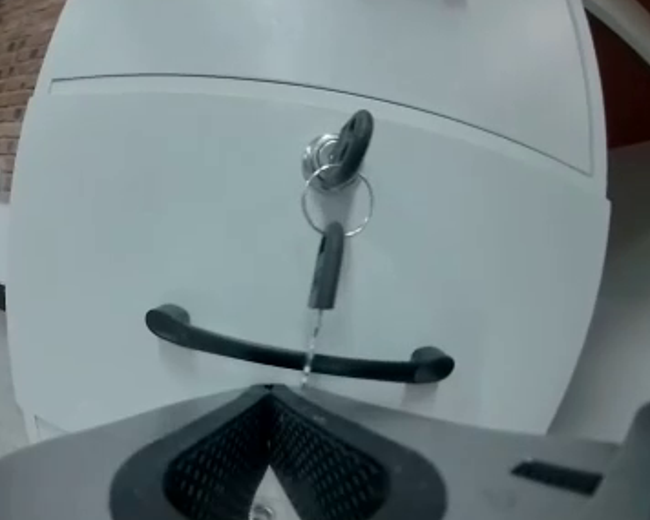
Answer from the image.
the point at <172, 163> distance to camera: 97 millimeters.
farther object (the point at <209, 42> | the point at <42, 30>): The point at <42, 30>.
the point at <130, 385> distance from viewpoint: 99 millimeters.
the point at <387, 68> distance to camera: 107 millimeters.
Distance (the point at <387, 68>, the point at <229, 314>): 123 millimeters.
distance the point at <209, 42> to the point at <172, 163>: 58 millimeters.
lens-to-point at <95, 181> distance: 93 millimeters.
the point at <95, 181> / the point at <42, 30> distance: 1202 millimeters.
